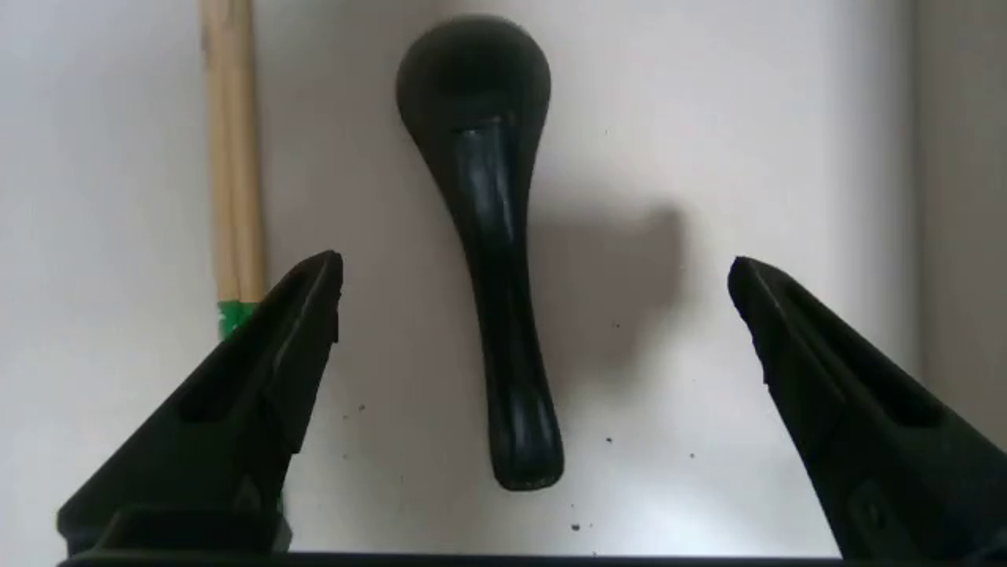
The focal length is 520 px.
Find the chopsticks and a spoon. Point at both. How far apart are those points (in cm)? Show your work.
Chopsticks: at (233, 158), depth ≈ 16.3 cm
Spoon: at (479, 237), depth ≈ 15.0 cm
Offset in the image plane ≈ 8.2 cm
Depth offset = 16.3 - 15.0 = 1.3 cm
Straight-line distance = sqrt(offset in the image plane^2 + depth offset^2) = sqrt(8.2^2 + 1.3^2) = 8.3 cm
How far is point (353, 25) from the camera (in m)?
0.17
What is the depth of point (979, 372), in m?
0.14
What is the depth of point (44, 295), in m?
0.16
